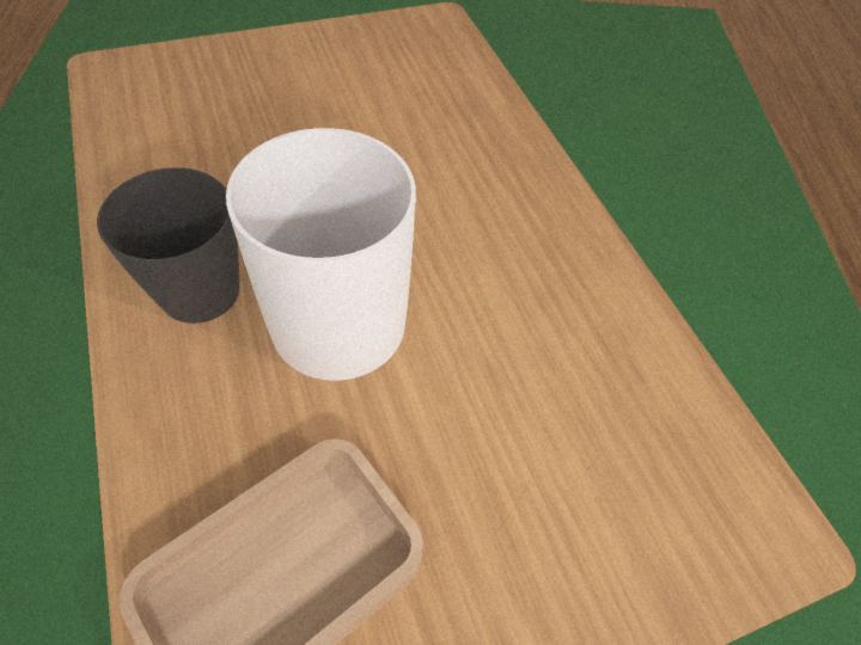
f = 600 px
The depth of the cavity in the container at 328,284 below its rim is 10.4 cm.
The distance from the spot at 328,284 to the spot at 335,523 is 11.8 cm.
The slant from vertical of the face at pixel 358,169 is 0°.
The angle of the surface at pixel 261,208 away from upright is 0°.
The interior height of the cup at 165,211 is 6.3 cm.
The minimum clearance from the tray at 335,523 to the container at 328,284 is 4.5 cm.
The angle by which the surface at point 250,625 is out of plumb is 90°.
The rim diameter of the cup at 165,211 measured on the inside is 6.4 cm.
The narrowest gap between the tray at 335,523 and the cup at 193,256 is 10.8 cm.
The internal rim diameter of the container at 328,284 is 8.1 cm.
